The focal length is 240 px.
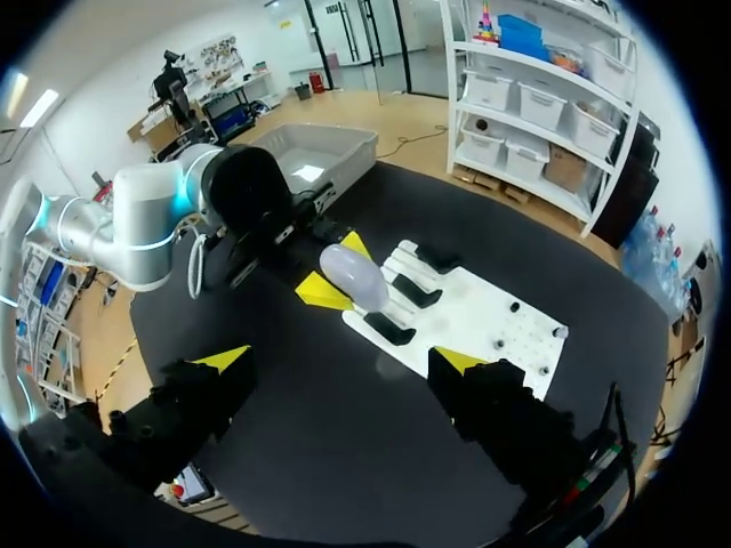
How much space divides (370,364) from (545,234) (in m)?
0.38

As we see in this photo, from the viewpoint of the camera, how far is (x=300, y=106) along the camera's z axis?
3229 millimetres

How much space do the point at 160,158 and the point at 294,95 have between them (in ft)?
9.63

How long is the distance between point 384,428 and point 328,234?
0.734 ft

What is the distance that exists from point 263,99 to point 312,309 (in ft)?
14.93

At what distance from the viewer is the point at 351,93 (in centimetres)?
319.3

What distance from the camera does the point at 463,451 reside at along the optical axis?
7.60 inches

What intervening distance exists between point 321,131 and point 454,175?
4.472 feet

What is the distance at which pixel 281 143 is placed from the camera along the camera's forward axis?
0.62 m

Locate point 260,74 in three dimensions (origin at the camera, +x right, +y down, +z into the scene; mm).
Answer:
(-1615, -3454, 3096)

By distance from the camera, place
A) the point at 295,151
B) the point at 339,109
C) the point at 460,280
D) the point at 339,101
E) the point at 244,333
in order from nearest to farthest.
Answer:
1. the point at 460,280
2. the point at 244,333
3. the point at 295,151
4. the point at 339,109
5. the point at 339,101

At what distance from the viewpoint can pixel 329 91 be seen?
11.407 ft

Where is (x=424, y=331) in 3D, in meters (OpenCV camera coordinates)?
(0.092, 0.082, 0.285)

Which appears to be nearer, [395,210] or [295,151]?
[395,210]

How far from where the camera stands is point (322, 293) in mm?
167

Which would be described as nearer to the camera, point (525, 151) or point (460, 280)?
point (460, 280)

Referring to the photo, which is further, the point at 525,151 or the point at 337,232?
the point at 525,151

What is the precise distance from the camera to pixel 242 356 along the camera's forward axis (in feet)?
0.30

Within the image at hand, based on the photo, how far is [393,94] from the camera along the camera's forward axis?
2868mm

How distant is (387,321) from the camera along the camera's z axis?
11.11 inches

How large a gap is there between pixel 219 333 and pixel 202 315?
61 millimetres

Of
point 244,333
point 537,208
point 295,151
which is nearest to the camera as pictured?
point 244,333

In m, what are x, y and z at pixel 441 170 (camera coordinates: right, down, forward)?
(0.692, -0.733, 1.655)
